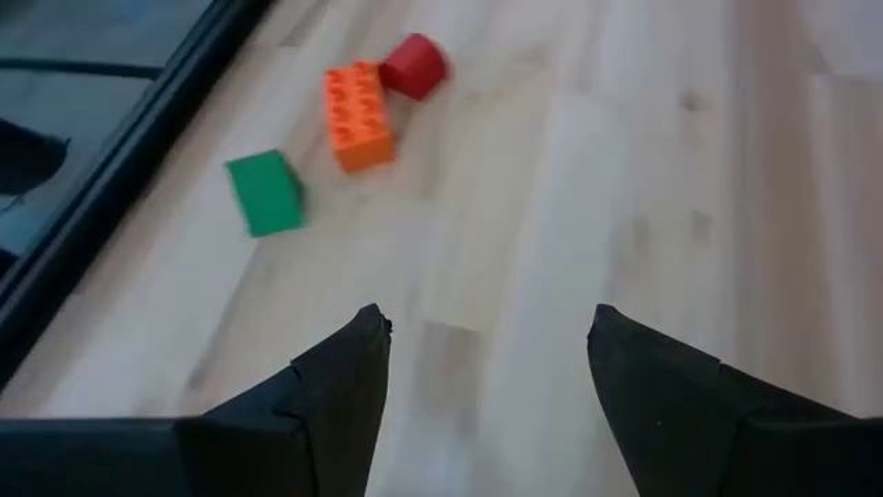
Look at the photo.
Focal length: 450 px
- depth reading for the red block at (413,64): 0.259 m
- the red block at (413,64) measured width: 0.037 m
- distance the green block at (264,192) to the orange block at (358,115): 0.065 m
